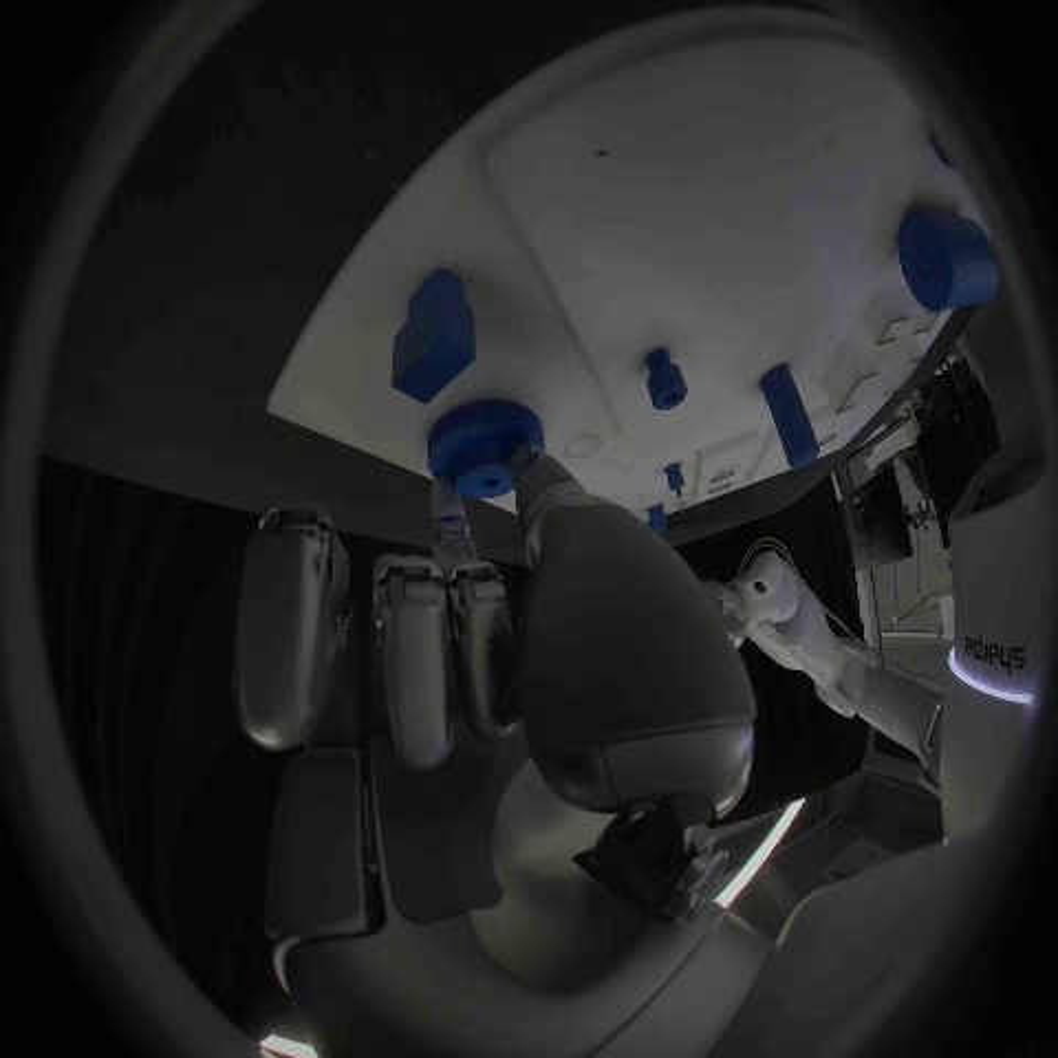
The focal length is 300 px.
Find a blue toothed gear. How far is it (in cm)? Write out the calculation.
Position in the image: (474, 441)
Opposite edges: (454, 481), (513, 404)
Span in pixels = sqrt((513 - 454)^2 + (481 - 404)^2) = 97 px
True span: about 4.3 cm
Distance = focal length * true span / span in pixels = 300 * 4.3 / 97 = 13.3 cm
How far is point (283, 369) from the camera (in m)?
0.09
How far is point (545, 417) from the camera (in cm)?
14.5
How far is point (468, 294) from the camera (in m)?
0.08
